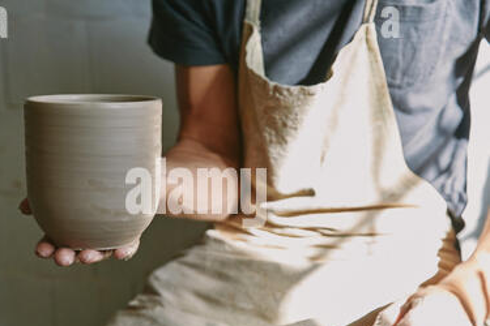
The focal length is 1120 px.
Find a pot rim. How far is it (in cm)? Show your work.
Position in the image: (94, 99)
Edge pixels: (26, 99), (160, 101)
Apparent size = √((160 - 26)² + (101 - 99)²) = 134 px
Physical size ≈ 12.5 cm
Depth = focal length · physical size / apparent size = 1120 · 12.5 / 134 = 104.5 cm
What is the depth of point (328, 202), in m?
1.21
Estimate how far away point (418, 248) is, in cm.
117.2
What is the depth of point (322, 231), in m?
1.20
